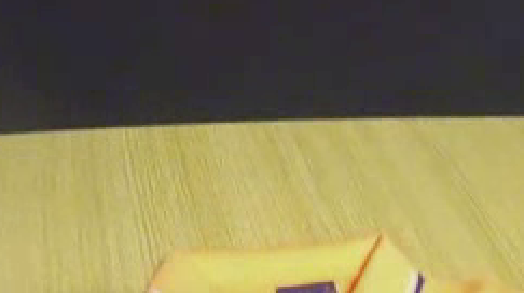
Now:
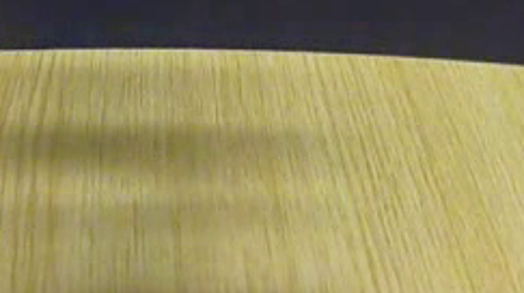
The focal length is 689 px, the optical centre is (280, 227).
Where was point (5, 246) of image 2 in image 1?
out of view
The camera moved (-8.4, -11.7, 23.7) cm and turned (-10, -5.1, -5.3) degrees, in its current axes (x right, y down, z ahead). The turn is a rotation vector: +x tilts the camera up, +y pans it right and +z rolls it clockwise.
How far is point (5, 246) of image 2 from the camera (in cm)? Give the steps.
Match in image 1: out of view, so can't triangulate
Estimated depth ≈ 23.5 cm
